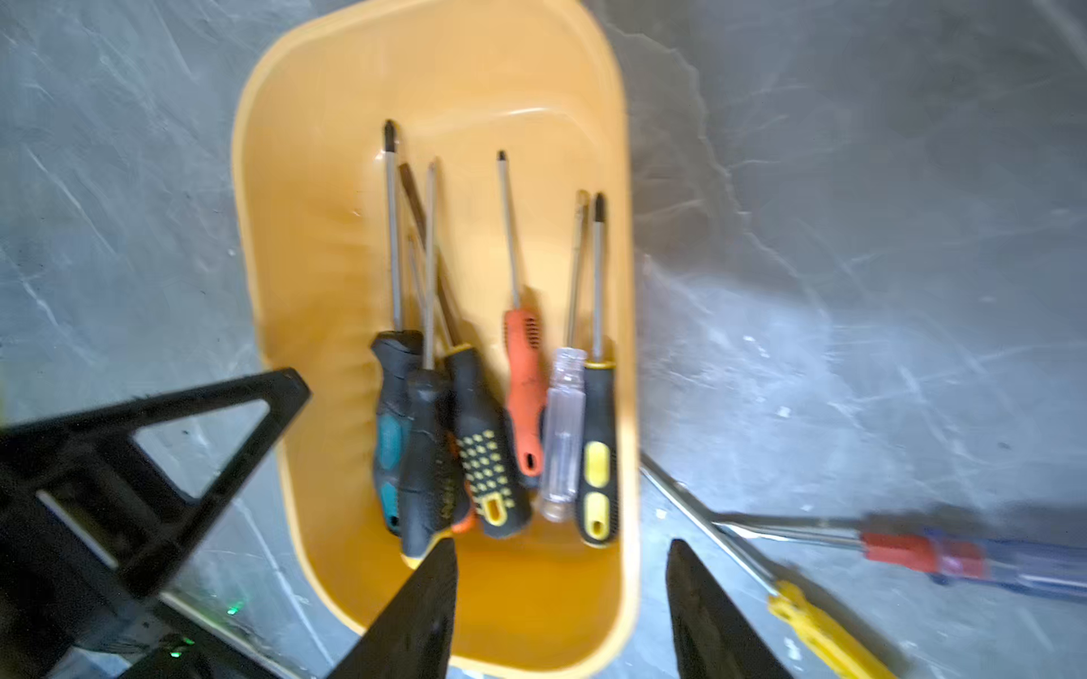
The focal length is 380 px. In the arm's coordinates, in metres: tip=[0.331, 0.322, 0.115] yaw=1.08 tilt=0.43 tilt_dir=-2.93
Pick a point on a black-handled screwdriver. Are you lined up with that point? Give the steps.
Black-handled screwdriver: at (598, 479)
Spot straight below the gripper: (599, 435)
Offset right in the image ~ 0.000 m
Offset up in the image ~ -0.018 m
Image right, in the arm's axes = (cos(yaw), sin(yaw)) = (cos(1.08), sin(1.08)) = (0.471, 0.882)
Image up, in the arm's axes = (-sin(yaw), cos(yaw)) = (-0.882, 0.471)
Move = offset right * image right + offset up * image up = 0.000 * (0.471, 0.882) + (-0.018) * (-0.882, 0.471) = (0.016, -0.008) m
Goal = tip + move = (0.331, 0.322) + (0.016, -0.008) = (0.347, 0.314) m
Distance to move = sqrt(0.016**2 + (-0.008)**2) = 0.018 m
Lined up (within 0.02 m)? 0.018 < 0.02, so yes
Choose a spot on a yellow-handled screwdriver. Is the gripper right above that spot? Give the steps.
Yellow-handled screwdriver: at (821, 632)
Spot straight below the gripper: (599, 435)
Offset right in the image ~ 0.102 m
Offset up in the image ~ -0.086 m
Image right, in the arm's axes = (cos(yaw), sin(yaw)) = (cos(1.08), sin(1.08)) = (0.471, 0.882)
Image up, in the arm's axes = (-sin(yaw), cos(yaw)) = (-0.882, 0.471)
Move = offset right * image right + offset up * image up = 0.102 * (0.471, 0.882) + (-0.086) * (-0.882, 0.471) = (0.124, 0.049) m
Goal = tip + move = (0.331, 0.322) + (0.124, 0.049) = (0.455, 0.371) m
Distance to move = sqrt(0.124**2 + 0.049**2) = 0.133 m
Lined up (within 0.02 m)? 0.133 >= 0.02, so no
